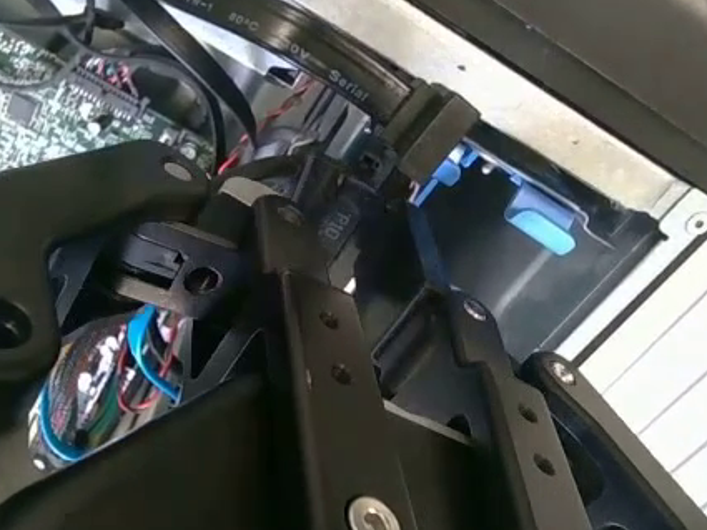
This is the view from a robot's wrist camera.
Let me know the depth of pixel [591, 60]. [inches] Approximately 5 inches.
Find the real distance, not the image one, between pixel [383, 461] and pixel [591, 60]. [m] approx 0.09 meters
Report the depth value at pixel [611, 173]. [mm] It's roughly 134 millimeters from the lens.
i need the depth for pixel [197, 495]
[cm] 7 centimeters, roughly.
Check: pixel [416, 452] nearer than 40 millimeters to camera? nope
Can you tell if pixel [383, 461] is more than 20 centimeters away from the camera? nope
